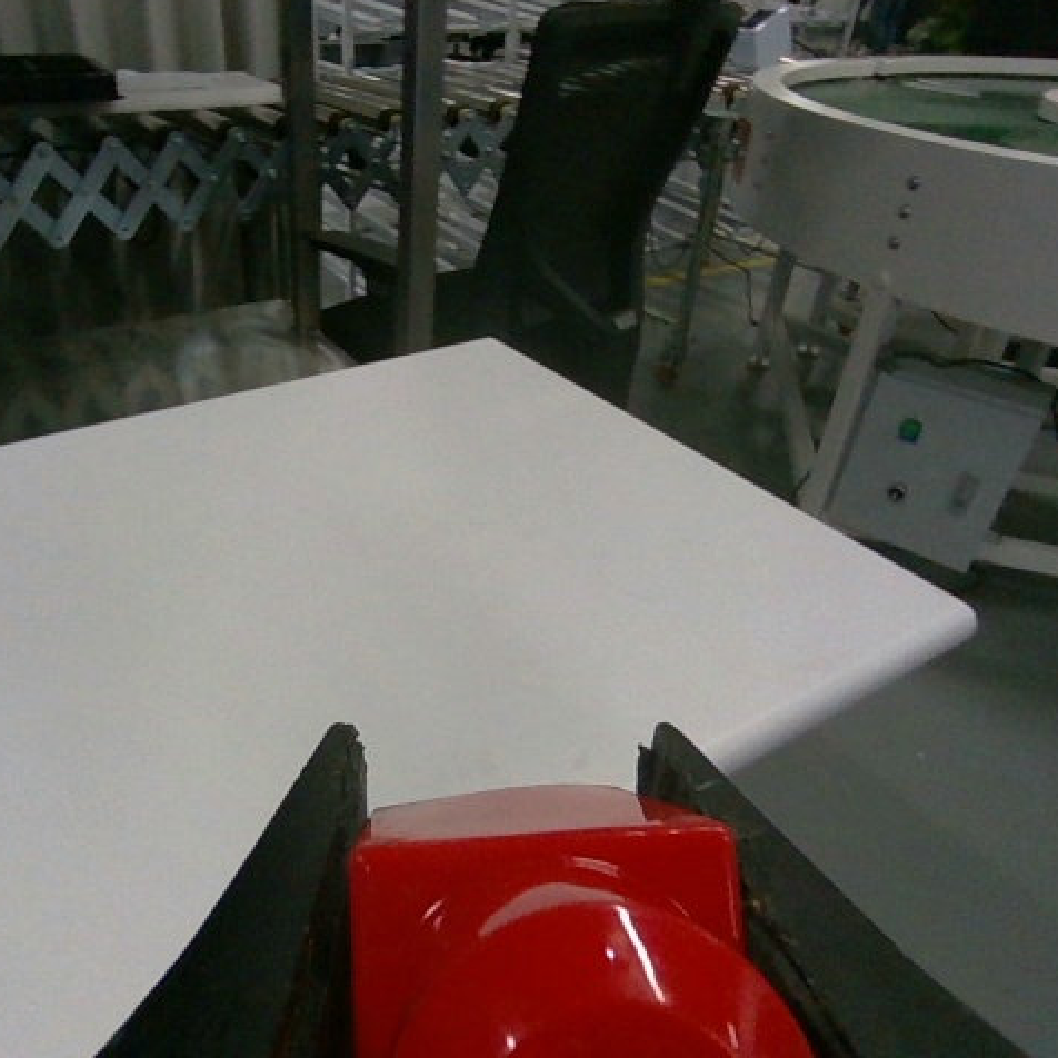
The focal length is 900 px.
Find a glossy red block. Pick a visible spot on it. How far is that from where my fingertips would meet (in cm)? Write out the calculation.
Where the fingertips would meet: pixel (488, 748), depth ~ 10.1 cm
Glossy red block: pixel (539, 923), depth ~ 6.2 cm
Forward = object depth - fingertip depth = 6.2 - 10.1 = -3.9 cm
Right of the fingertips ~ 0.0 cm
Down from the fingertips ~ 0.4 cm
Total distance = sqrt(forward**2 + right**2 + down**2) = sqrt((-3.9)**2 + 0.0**2 + 0.4**2) = 3.9 cm
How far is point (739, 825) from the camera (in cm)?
8.0
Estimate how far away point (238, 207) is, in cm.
165.2
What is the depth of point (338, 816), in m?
0.08
